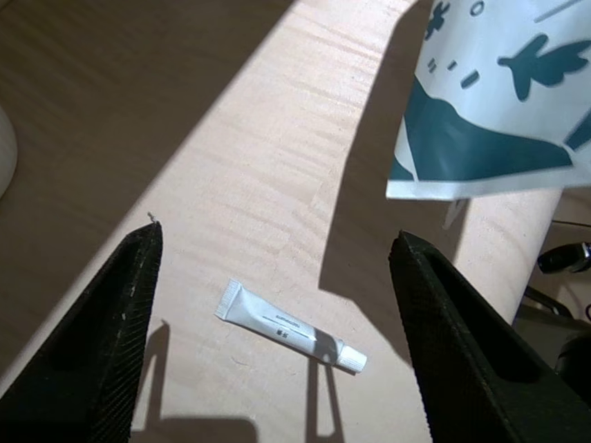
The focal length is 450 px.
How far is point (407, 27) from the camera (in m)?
0.293
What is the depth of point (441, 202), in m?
0.251
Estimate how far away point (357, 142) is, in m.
0.260
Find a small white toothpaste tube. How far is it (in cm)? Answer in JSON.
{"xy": [244, 309], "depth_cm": 21.4}
